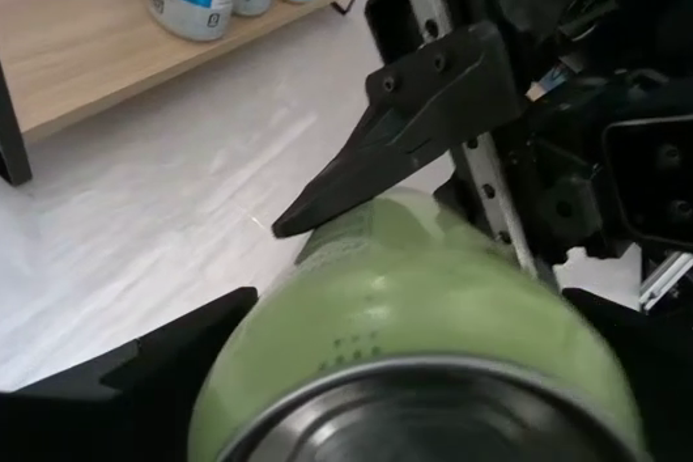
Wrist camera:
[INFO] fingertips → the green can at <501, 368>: 0.056 m.
